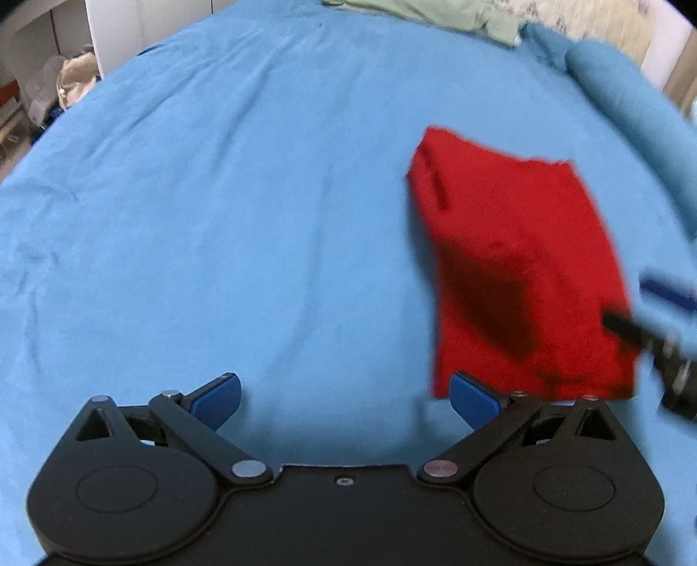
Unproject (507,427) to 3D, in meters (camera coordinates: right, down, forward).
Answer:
(0.044, 0.034, 0.075)

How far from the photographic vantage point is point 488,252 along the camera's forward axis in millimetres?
229

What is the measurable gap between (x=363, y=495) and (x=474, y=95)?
575 mm

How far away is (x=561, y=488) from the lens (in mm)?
46

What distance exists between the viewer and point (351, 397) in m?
0.175

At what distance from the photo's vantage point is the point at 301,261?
216mm

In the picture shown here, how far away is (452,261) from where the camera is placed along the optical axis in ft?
0.746

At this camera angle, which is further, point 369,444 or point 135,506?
point 369,444

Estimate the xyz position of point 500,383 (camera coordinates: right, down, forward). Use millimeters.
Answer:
(101, 53, 188)

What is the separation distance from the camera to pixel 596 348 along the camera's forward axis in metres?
0.194

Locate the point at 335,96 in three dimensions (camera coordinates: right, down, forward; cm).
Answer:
(-1.1, -25.9, 34.7)

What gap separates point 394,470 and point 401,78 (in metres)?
0.529

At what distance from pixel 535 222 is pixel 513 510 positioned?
0.285 m

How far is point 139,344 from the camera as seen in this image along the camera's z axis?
17.1 cm

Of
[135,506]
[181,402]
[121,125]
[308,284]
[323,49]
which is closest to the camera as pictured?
[135,506]

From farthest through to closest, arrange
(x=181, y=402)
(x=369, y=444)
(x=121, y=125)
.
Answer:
1. (x=121, y=125)
2. (x=369, y=444)
3. (x=181, y=402)

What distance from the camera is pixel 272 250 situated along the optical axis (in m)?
0.217

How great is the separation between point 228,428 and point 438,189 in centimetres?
24.7

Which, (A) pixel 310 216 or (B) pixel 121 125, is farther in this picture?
(B) pixel 121 125

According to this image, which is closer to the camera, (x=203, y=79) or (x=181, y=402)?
(x=181, y=402)

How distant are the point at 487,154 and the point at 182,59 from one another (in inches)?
19.73

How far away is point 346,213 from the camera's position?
0.244 meters

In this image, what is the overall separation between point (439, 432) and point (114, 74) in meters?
0.670
